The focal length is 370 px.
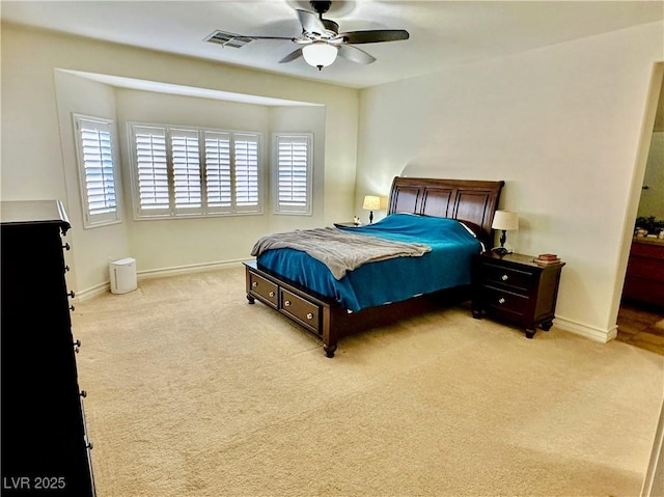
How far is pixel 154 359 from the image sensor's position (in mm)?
2990

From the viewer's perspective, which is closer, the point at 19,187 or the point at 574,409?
the point at 574,409

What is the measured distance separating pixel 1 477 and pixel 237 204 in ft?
15.8

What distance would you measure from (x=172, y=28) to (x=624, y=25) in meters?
3.87

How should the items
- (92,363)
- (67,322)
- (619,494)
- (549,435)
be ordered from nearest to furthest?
(67,322), (619,494), (549,435), (92,363)

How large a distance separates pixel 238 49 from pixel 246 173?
81.9 inches

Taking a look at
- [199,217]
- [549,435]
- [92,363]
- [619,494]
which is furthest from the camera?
[199,217]

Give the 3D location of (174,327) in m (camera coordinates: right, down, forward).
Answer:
(-1.52, 0.76, 3.60)

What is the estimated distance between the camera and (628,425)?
2.29 m

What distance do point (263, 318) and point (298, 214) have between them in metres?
2.53

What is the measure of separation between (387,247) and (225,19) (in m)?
2.44

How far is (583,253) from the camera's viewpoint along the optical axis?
11.6ft

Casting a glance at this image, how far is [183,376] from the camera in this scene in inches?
109

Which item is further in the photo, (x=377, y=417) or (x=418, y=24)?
(x=418, y=24)

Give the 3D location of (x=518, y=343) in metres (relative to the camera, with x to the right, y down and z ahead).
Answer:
(1.67, 0.86, 3.35)

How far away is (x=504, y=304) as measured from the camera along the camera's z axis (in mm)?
3646

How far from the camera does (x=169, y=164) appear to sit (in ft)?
16.8

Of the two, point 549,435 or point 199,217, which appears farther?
point 199,217

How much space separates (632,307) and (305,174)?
4598 mm

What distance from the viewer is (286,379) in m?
2.74

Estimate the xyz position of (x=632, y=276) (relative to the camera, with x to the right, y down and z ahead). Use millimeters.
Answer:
(3465, 323, 4297)

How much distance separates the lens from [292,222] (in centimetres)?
609

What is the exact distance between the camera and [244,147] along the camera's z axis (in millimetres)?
5691
